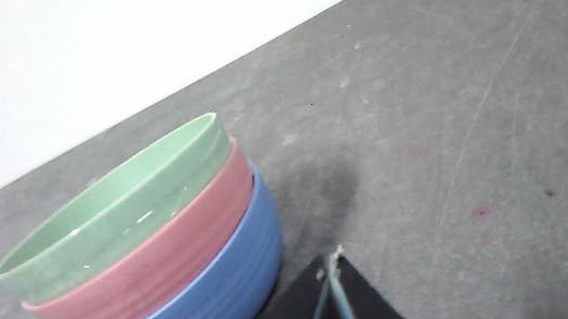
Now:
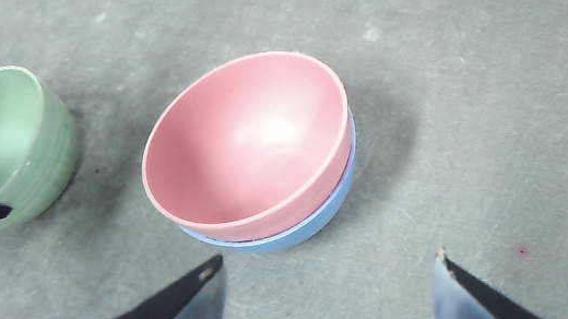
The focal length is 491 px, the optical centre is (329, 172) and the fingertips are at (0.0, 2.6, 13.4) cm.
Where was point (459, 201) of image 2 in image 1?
[402, 207]
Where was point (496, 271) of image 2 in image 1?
[462, 243]
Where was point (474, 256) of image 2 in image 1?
[435, 242]
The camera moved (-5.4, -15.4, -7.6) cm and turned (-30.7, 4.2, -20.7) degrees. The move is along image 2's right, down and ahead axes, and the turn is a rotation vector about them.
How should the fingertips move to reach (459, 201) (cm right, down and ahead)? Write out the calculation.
In image 1: (402, 207)
Lens distortion: small
Corrected for the turn = (402, 207) rotated by (30.7, -4.2, 20.7) degrees = (403, -46)
Parallax in y = -46 − 201 = -247 px
Pixels from centre = -46 − 172 = -218 px
Depth = (focal length × move down − pixels from centre × move ahead) ÷ parallax = (491 × (-15.4) − (-218) × (-7.6)) ÷ (-247) = (-7561.4 − 1656.8) ÷ (-247) = -9218.2 ÷ (-247) = 37.3 cm
Right of the camera = (x − centre x) × depth ÷ focal length = (459 − 329) × 37.3 ÷ 491 = 9.9 cm
Down from the camera = (y − centre y) × depth ÷ focal length = (201 − 172) × 37.3 ÷ 491 = 2.2 cm
Offset = (right, down, depth) − fingertips = (9.9, 2.2, 37.3) − (0.0, 2.6, 13.4) = (9.9, -0.4, 23.9) cm
Would closing now pinch that exact spot? no
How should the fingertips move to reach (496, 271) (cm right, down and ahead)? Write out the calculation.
In image 1: (462, 243)
Lens distortion: small
Corrected for the turn = (462, 243) rotated by (30.7, -4.2, 20.7) degrees = (444, 15)
Parallax in y = 15 − 271 = -256 px
Pixels from centre = 15 − 172 = -157 px
Depth = (focal length × move down − pixels from centre × move ahead) ÷ parallax = (491 × (-15.4) − (-157) × (-7.6)) ÷ (-256) = (-7561.4 − 1193.2) ÷ (-256) = -8754.6 ÷ (-256) = 34.2 cm
Right of the camera = (x − centre x) × depth ÷ focal length = (496 − 329) × 34.2 ÷ 491 = 11.6 cm
Down from the camera = (y − centre y) × depth ÷ focal length = (271 − 172) × 34.2 ÷ 491 = 6.9 cm
Offset = (right, down, depth) − fingertips = (11.6, 6.9, 34.2) − (0.0, 2.6, 13.4) = (11.6, 4.3, 20.8) cm
Would closing now pinch that exact spot? no
